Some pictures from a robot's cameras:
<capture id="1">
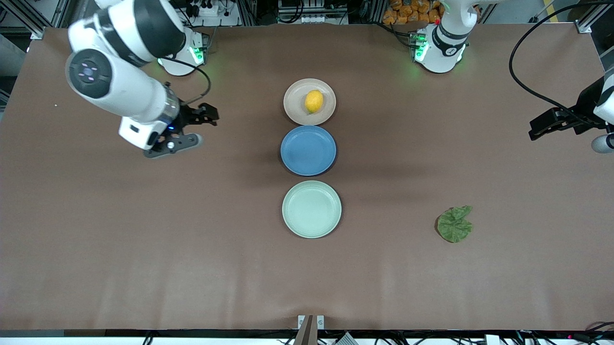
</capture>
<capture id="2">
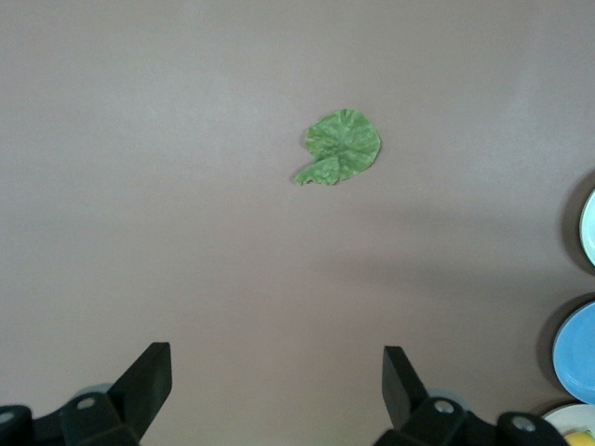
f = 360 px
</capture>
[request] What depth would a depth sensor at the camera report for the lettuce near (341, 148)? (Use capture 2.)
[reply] 57.3 cm.
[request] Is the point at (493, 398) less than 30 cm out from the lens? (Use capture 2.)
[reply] No.
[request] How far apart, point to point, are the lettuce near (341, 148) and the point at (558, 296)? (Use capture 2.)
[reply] 43.8 cm.
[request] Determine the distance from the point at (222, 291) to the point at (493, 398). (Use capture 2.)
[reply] 51.5 cm.
